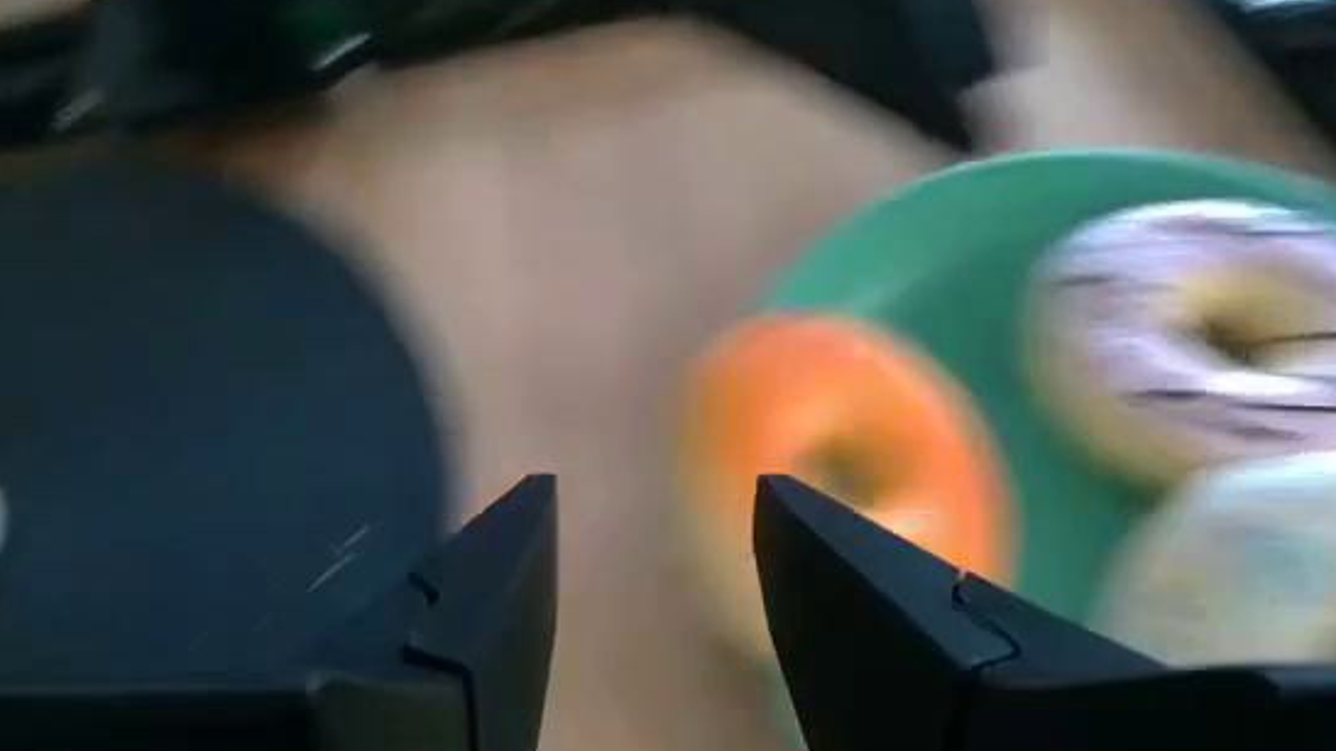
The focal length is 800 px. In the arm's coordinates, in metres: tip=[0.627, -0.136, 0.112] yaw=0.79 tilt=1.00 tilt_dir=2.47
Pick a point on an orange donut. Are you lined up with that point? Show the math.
Orange donut: at (828, 407)
Where the gripper would land, going straight down: (711, 695)
Gap right in the picture ~ 0.031 m
Gap up in the picture ~ 0.045 m
Picture right, in the arm's axes = (cos(yaw), sin(yaw)) = (cos(0.79), sin(0.79)) = (0.704, 0.710)
Picture up, in the arm's axes = (-sin(yaw), cos(yaw)) = (-0.710, 0.704)
Move = gap right * picture right + gap up * picture up = 0.031 * (0.704, 0.710) + 0.045 * (-0.710, 0.704) = (-0.010, 0.054) m
New position = tip + move = (0.627, -0.136) + (-0.010, 0.054) = (0.617, -0.082) m
Distance to move = sqrt((-0.010)**2 + 0.054**2) = 0.055 m
Lined up (within 0.02 m)? 0.055 >= 0.02, so no
